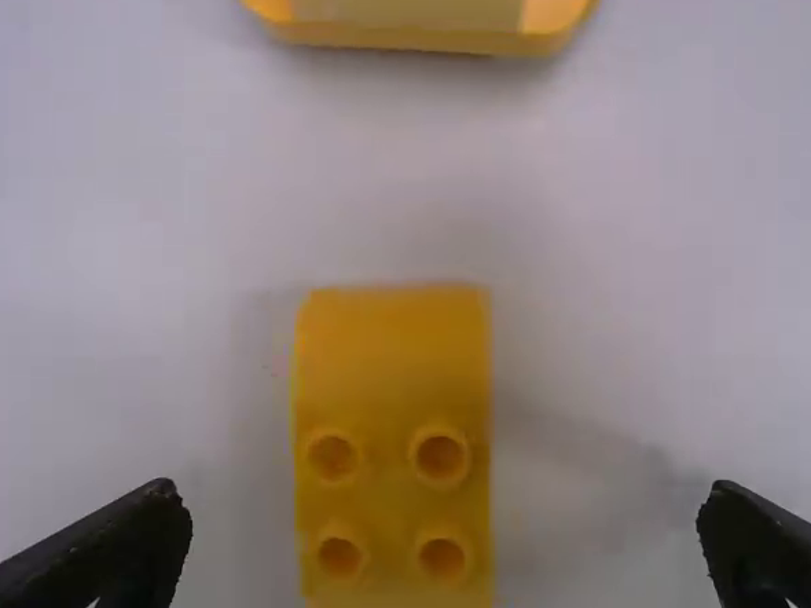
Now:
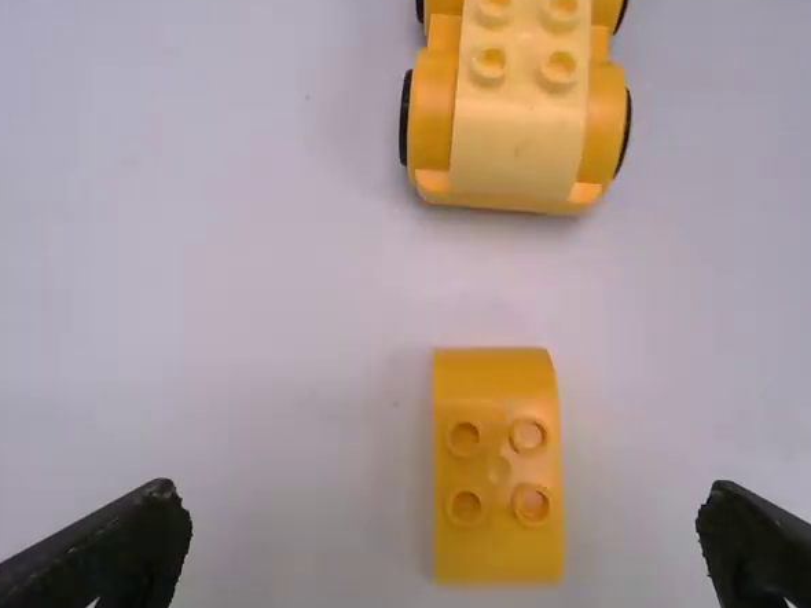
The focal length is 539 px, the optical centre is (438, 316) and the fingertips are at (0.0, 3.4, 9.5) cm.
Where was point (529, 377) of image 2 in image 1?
[444, 350]
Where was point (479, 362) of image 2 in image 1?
[371, 322]
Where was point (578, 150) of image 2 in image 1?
out of view
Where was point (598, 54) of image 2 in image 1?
out of view
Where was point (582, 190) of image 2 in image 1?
[548, 8]
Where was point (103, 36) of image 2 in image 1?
out of view
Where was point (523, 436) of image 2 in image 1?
[430, 448]
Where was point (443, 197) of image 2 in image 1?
[298, 33]
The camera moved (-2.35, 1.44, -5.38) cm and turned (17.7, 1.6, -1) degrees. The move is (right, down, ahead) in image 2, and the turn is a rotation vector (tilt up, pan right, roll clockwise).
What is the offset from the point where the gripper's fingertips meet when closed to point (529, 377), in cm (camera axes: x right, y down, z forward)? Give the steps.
Same point in image 1: (444, 350)
Lens distortion: small
With the camera's turn undone = (444, 350) rotated by (-17.7, -1.6, 1) degrees = (427, 526)
Shift in y = 526 - 377 = 149 px
Pixels from centre = 526 - 316 = 210 px
Depth = (focal length * move down - pixels from centre * move ahead) / shift = (539 * 1.44 - 210 * (-5.38)) / 149 = (776.16 - (-1129.8)) / 149 = 1905.96 / 149 = 12.8 cm
Right of the camera = (x - centre x) * depth / focal length = (529 - 438) * 12.8 / 539 = 2.2 cm
Down from the camera = (y - centre y) * depth / focal length = (377 - 316) * 12.8 / 539 = 1.4 cm
Offset = (right, down, depth) - fingertips = (2.2, 1.4, 12.8) - (0.0, 3.4, 9.5) = (2.2, -2.0, 3.3) cm
If I closed now, would that point be between the fingertips? no
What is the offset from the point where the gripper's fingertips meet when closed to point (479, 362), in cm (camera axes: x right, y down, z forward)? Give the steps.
Same point in image 1: (371, 322)
Lens distortion: small
With the camera's turn undone = (371, 322) rotated by (-17.7, -1.6, 1) degrees = (350, 494)
Shift in y = 494 - 362 = 132 px
Pixels from centre = 494 - 316 = 178 px
Depth = (focal length * move down - pixels from centre * move ahead) / shift = (539 * 1.44 - 178 * (-5.38)) / 132 = (776.16 - (-957.64)) / 132 = 1733.8 / 132 = 13.1 cm
Right of the camera = (x - centre x) * depth / focal length = (479 - 438) * 13.1 / 539 = 1.0 cm
Down from the camera = (y - centre y) * depth / focal length = (362 - 316) * 13.1 / 539 = 1.1 cm
Offset = (right, down, depth) - fingertips = (1.0, 1.1, 13.1) - (0.0, 3.4, 9.5) = (1.0, -2.3, 3.6) cm
If I closed now, would that point be between the fingertips? no
